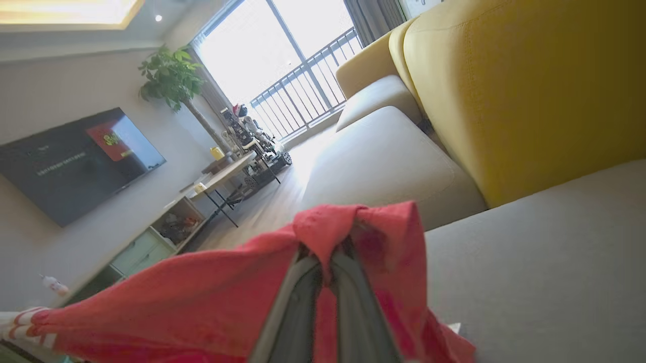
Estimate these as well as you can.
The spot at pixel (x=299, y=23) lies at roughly 324 cm from the camera.
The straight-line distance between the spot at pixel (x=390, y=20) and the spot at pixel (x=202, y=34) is 252 cm.
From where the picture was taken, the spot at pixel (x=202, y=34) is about 341 cm away.
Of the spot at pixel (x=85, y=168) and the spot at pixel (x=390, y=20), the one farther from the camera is the spot at pixel (x=390, y=20).
